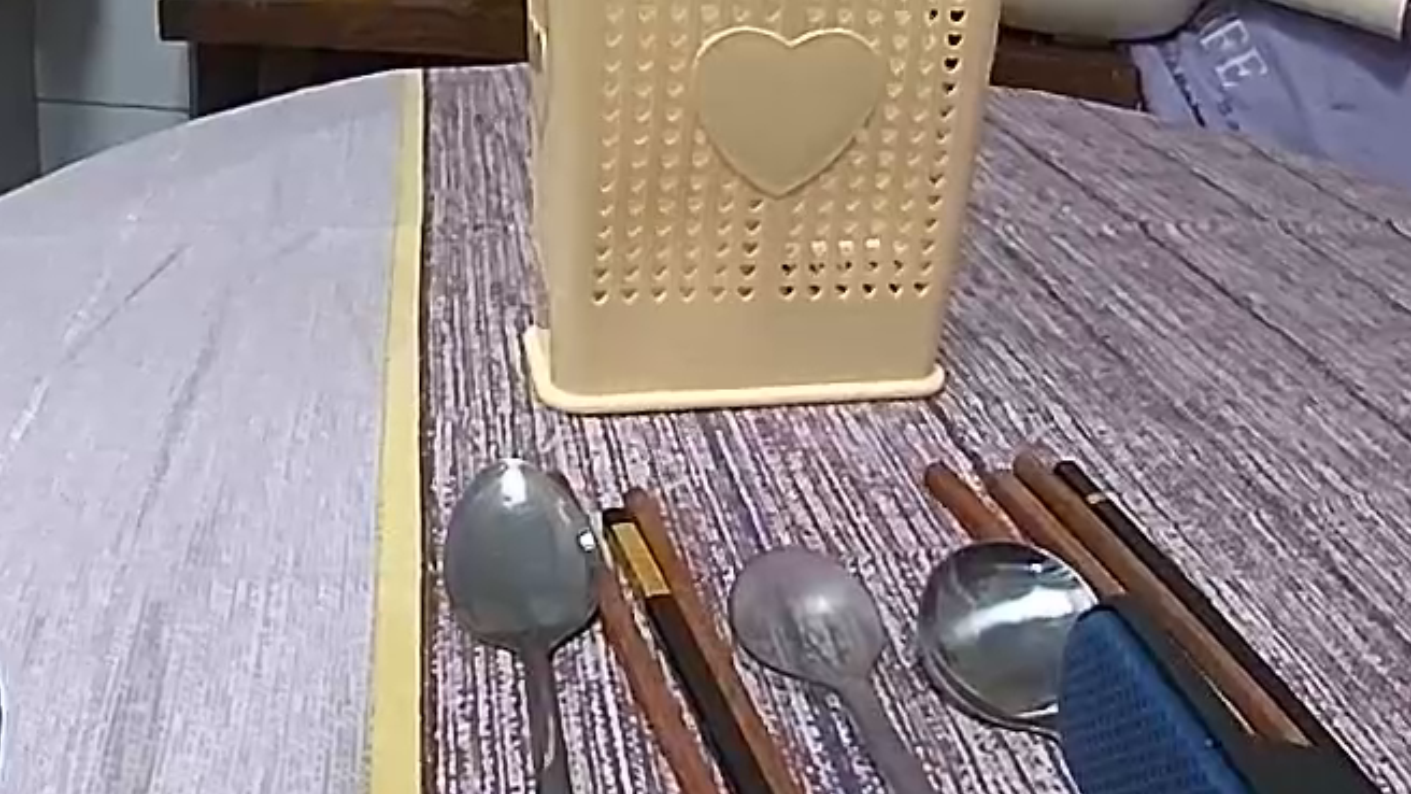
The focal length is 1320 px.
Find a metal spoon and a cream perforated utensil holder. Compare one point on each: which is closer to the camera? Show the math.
Metal spoon: at (534, 687), depth ≈ 27.7 cm
Cream perforated utensil holder: at (762, 143), depth ≈ 37.5 cm
Compare the depths: 27.7 < 37.5
Closer to the camera: metal spoon
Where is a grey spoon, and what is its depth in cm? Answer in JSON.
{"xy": [807, 622], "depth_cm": 28.2}
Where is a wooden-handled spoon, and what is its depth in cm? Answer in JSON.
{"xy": [992, 631], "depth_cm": 26.6}
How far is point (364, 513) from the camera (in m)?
0.343
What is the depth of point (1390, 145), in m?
0.806
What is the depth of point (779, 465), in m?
0.372
